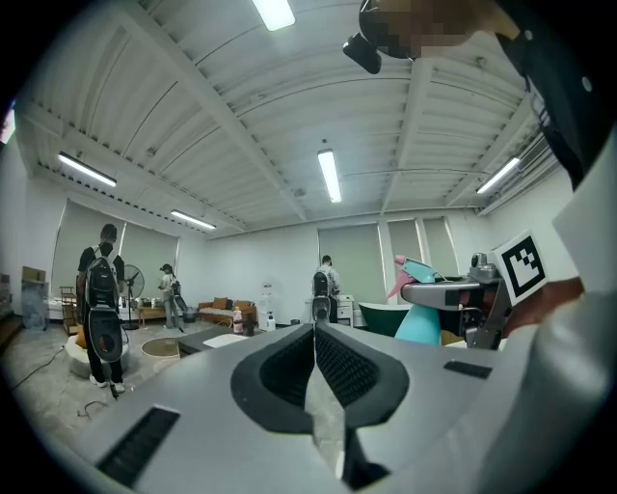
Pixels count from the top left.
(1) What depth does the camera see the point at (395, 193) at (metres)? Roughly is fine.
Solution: Approximately 2.7 m
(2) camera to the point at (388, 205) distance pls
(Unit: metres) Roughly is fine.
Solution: Approximately 3.1 m
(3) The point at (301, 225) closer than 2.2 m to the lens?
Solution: No
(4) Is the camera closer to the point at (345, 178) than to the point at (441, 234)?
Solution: Yes
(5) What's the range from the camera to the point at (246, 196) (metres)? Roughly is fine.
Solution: Approximately 2.7 m
